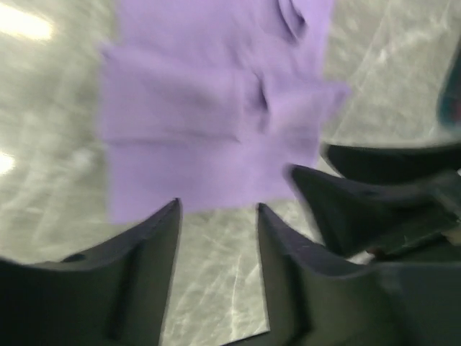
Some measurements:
end effector lateral offset to the purple cloth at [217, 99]:
8 millimetres left
the purple cloth forward separation from the gripper tips along the gripper's pointing direction:
145 millimetres
